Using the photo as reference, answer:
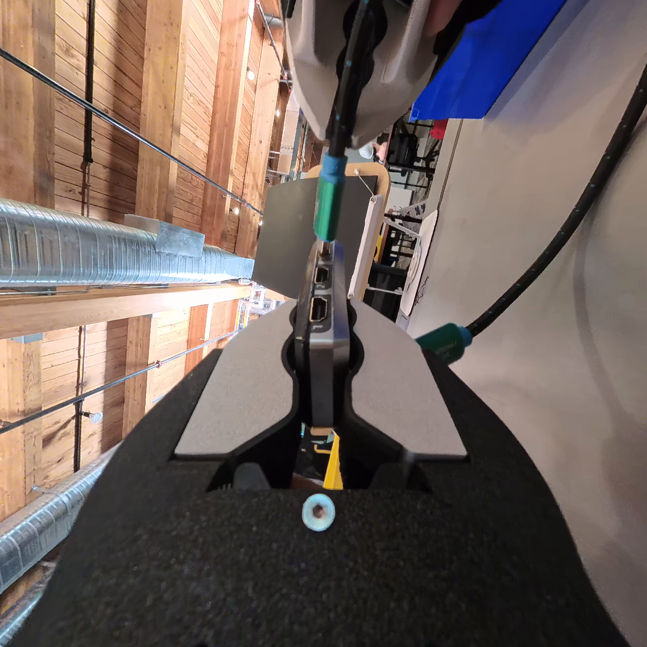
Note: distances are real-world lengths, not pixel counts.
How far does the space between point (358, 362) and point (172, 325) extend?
15.304 feet

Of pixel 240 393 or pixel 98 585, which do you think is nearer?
pixel 98 585

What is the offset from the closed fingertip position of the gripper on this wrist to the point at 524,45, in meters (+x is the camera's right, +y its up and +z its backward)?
(0.207, 0.274, -0.134)

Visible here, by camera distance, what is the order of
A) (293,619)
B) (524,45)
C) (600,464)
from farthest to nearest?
(524,45) → (600,464) → (293,619)

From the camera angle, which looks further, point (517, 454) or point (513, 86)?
point (513, 86)

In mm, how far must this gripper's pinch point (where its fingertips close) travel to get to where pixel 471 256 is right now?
254

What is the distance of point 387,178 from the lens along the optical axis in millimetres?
521

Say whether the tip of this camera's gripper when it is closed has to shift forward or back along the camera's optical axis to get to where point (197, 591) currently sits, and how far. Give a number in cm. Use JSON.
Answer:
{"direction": "back", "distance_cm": 10.3}

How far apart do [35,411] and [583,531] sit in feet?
10.96

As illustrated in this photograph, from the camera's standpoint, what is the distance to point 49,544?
227.4 centimetres

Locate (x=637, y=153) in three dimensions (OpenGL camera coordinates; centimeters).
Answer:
(15.5, 8.4, -13.4)

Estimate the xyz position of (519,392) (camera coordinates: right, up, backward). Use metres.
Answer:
(0.129, -0.046, -0.180)

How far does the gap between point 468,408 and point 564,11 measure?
0.37m

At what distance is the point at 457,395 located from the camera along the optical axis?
0.08 meters

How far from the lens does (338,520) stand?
4.8cm

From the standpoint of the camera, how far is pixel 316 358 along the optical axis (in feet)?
0.28

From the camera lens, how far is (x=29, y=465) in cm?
231.8

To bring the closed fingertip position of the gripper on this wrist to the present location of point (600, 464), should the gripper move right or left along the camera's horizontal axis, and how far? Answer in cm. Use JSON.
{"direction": "right", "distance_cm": 12.1}

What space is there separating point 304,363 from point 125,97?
396.1 cm

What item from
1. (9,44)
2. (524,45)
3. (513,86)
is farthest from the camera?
(9,44)

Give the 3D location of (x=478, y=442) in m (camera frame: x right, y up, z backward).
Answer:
(0.037, -0.028, -0.064)

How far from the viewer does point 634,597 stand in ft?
0.31

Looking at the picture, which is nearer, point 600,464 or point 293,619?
point 293,619

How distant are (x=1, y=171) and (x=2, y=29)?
83.0cm

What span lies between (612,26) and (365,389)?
28.3 cm

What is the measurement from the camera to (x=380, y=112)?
0.351 ft

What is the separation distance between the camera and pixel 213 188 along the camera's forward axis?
162.93 inches
